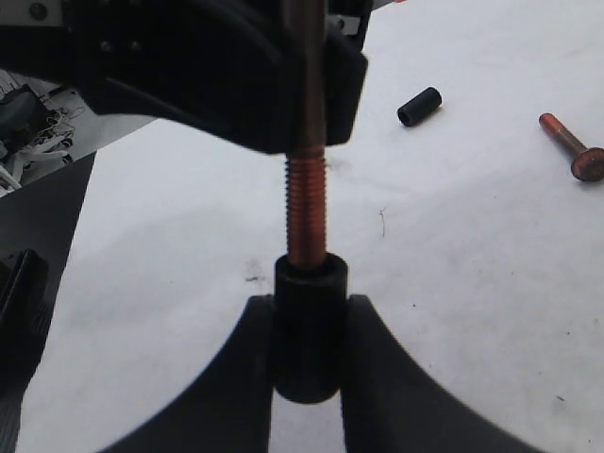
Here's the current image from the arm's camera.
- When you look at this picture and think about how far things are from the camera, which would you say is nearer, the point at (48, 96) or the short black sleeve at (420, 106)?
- The short black sleeve at (420, 106).
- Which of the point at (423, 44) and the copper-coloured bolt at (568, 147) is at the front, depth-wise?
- The copper-coloured bolt at (568, 147).
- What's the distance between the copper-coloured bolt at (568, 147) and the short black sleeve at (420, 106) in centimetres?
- 11.6 cm.
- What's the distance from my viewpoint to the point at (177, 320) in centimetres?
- 30.3 cm.
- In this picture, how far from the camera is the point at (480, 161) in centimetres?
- 31.9 cm.
